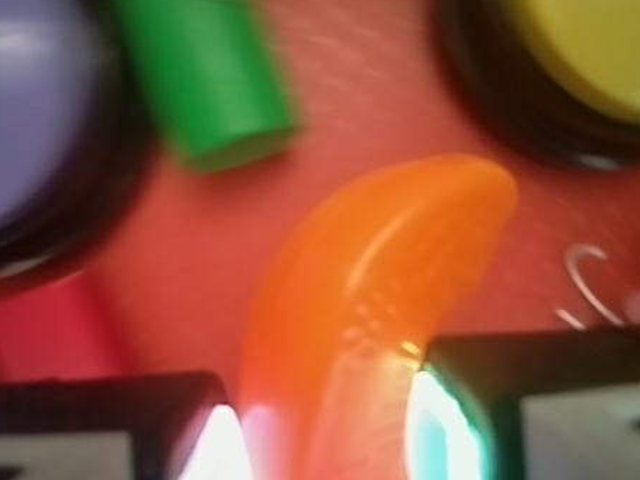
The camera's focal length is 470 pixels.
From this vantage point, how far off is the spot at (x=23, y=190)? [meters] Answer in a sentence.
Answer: The z-distance from the camera to the spot at (x=23, y=190) is 0.093 m.
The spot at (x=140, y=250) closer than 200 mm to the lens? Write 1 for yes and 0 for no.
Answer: 1
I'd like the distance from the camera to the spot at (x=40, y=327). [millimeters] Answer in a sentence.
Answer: The distance from the camera to the spot at (x=40, y=327) is 111 mm.
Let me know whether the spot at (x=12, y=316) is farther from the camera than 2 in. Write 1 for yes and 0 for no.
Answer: 1
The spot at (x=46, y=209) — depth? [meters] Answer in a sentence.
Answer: Looking through the camera, the spot at (x=46, y=209) is about 0.101 m away.
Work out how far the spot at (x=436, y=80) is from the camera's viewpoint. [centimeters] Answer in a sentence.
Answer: Looking through the camera, the spot at (x=436, y=80) is about 12.9 cm away.
